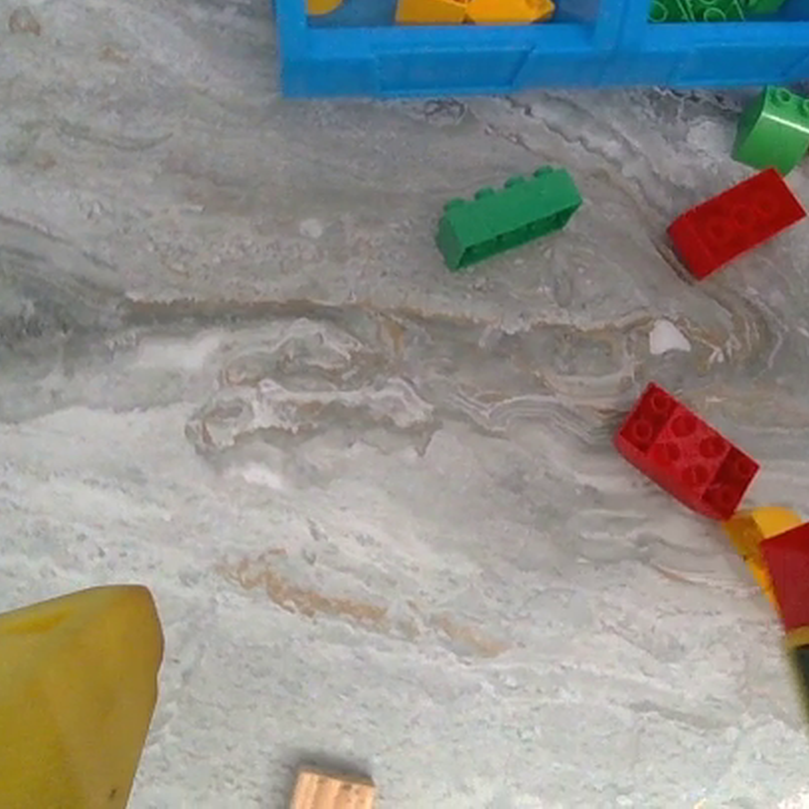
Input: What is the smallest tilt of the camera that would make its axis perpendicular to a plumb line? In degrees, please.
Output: 77
